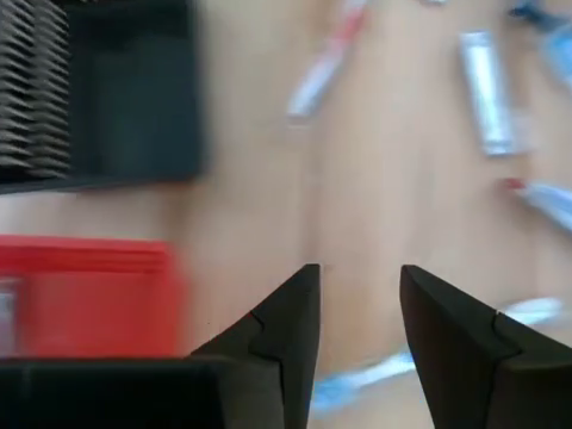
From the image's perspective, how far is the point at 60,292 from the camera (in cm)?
23.2

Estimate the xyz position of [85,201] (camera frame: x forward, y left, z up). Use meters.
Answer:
(0.244, 0.119, 0.007)

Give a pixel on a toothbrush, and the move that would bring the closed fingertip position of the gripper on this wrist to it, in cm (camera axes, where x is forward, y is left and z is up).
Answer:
(353, 375), offset (10.3, -1.6, -7.0)

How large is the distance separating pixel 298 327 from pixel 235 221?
0.542 feet

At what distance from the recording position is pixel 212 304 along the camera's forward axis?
22.5 centimetres

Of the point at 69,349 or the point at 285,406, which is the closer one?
the point at 285,406

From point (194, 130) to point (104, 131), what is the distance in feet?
0.184

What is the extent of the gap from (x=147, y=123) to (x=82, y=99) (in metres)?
0.045

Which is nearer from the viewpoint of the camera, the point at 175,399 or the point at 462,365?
the point at 175,399

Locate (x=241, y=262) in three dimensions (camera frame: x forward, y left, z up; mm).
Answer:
(229, 25, -28)

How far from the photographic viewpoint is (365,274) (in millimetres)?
221

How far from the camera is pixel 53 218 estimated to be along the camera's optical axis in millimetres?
244

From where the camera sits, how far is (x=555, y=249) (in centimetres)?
21.4

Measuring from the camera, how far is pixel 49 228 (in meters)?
0.243

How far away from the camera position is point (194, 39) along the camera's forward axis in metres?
0.258

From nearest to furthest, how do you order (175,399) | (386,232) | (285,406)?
1. (175,399)
2. (285,406)
3. (386,232)

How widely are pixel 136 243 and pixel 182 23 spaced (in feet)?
0.517

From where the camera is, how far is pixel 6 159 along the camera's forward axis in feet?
0.691
